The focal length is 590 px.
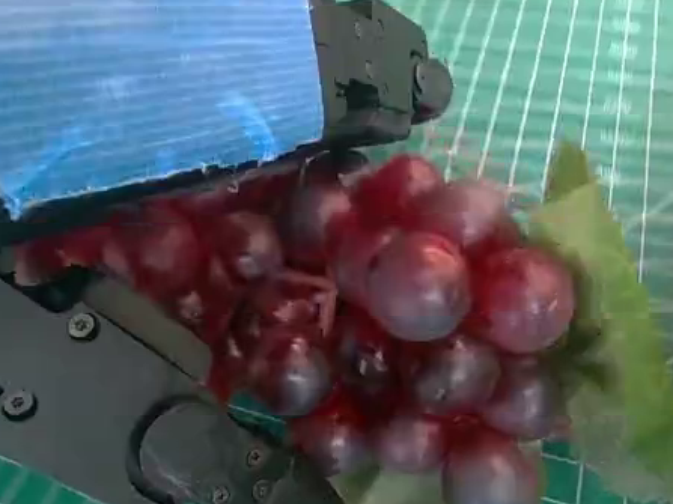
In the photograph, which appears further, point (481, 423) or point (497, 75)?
point (497, 75)

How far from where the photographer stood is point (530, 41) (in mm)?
220

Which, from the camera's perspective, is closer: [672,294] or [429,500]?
[429,500]

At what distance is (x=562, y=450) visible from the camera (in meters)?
0.13

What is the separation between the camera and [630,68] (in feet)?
0.68

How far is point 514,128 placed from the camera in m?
0.19

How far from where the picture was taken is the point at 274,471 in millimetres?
90

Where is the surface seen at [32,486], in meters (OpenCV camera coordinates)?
(-0.069, 0.053, 0.130)

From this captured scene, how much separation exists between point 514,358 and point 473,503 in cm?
2.6

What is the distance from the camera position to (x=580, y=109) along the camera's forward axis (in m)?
0.20

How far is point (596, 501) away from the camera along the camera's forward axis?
12.1 cm

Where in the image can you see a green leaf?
(615,346)

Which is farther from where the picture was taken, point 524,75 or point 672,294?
point 524,75

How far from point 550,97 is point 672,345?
95 millimetres

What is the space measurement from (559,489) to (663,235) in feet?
0.26

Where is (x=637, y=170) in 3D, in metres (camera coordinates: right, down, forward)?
(0.091, -0.024, 0.178)

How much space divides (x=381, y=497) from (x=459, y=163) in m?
0.11

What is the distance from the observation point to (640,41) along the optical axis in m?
0.22
